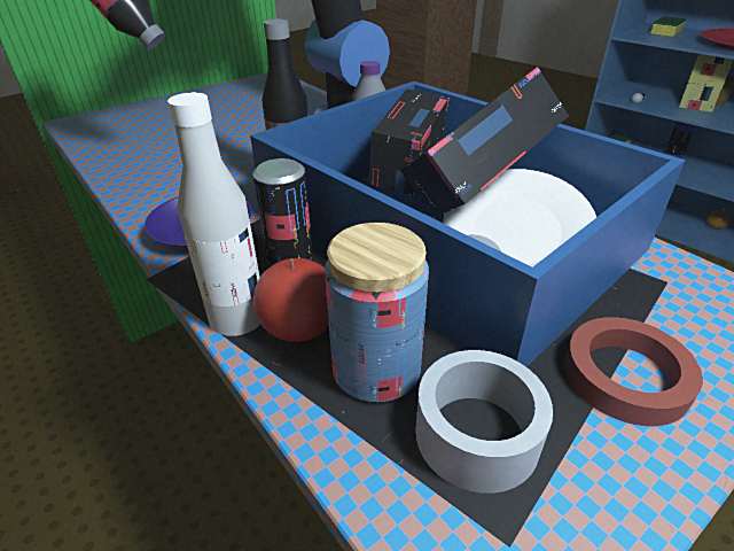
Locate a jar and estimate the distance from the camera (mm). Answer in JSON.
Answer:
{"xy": [376, 309], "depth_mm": 372}

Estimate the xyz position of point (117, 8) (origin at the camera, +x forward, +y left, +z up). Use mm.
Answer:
(608, 302, 323)

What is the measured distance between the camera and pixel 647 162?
570 millimetres

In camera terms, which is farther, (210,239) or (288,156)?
(288,156)

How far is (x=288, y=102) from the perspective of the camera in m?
0.648

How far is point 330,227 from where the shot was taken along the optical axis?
575 millimetres

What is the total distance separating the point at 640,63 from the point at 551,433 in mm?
1819

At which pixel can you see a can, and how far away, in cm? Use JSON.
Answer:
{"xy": [283, 210], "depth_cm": 51.6}

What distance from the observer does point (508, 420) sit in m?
0.429

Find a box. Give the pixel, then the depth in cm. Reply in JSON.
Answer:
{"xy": [405, 137], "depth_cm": 59.0}

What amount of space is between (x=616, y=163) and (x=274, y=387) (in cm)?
46.8

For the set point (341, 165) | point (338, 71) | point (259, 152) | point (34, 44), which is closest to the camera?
point (259, 152)

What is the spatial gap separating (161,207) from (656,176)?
0.597m

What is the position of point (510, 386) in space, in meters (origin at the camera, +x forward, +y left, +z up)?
(0.418, -0.120, -0.092)

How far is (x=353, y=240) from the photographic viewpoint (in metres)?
0.396

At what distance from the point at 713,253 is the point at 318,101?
140.0 centimetres

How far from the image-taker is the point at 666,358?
1.521 feet

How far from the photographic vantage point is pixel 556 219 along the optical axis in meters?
0.613

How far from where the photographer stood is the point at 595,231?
0.441 metres

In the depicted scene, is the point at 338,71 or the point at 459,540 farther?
the point at 338,71
